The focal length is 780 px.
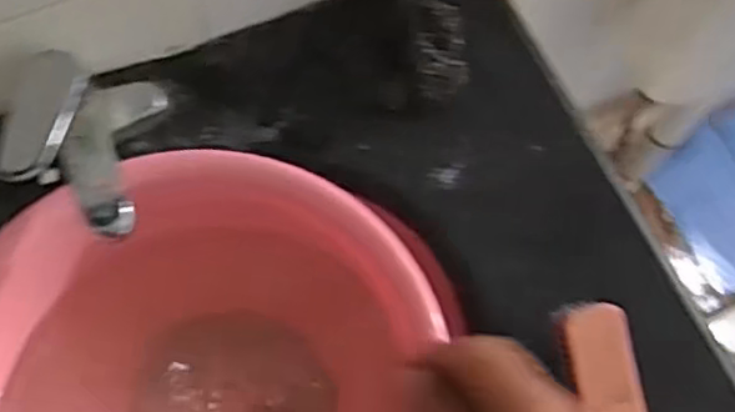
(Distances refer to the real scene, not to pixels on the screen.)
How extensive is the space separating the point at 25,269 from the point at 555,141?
1.328 ft

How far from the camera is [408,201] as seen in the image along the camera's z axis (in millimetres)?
594

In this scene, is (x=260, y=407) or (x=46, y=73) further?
(x=260, y=407)

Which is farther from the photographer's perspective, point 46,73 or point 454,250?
point 454,250

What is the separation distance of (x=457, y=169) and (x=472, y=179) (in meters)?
0.014

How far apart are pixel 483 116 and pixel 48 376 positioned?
0.383 metres

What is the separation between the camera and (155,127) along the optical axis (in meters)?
0.586

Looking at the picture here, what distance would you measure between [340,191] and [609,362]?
21.9cm

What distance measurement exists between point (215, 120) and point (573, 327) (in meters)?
0.305

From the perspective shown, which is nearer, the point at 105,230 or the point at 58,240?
the point at 105,230

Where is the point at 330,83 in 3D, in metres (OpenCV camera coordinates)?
(-0.030, -0.099, 0.626)

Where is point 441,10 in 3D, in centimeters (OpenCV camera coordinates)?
(5.7, -15.2, 60.5)

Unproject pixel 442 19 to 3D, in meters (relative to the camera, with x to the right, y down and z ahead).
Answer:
(0.058, -0.145, 0.605)

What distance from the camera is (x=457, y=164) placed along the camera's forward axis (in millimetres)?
594

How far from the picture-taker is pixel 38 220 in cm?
56.0

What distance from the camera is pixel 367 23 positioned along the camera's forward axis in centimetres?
63.9

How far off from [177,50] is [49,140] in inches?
5.58

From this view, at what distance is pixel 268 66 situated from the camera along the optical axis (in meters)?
0.627

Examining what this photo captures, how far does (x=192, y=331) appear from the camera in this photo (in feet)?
2.004

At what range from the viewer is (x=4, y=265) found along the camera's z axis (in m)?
0.547

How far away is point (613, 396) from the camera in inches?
19.41
